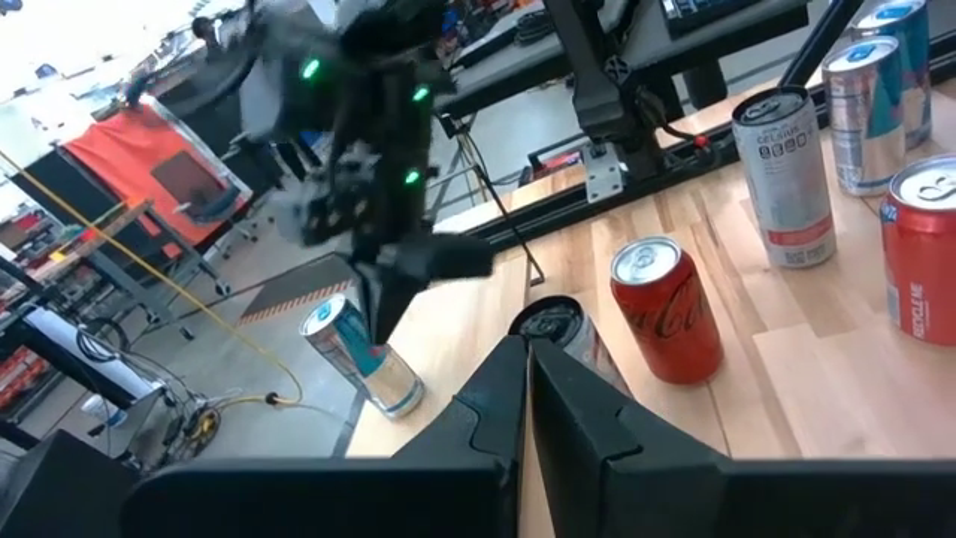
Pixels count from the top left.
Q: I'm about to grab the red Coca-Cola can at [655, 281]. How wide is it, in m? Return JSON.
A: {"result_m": 0.061}
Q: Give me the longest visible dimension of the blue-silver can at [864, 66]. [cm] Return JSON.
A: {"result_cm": 14.1}
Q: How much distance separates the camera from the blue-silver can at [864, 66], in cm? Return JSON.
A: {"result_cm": 40.4}
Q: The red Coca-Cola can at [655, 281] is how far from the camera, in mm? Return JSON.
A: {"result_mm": 350}
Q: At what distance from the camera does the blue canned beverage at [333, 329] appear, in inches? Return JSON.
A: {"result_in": 17.1}
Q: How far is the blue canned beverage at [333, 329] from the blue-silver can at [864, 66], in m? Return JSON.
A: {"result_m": 0.510}
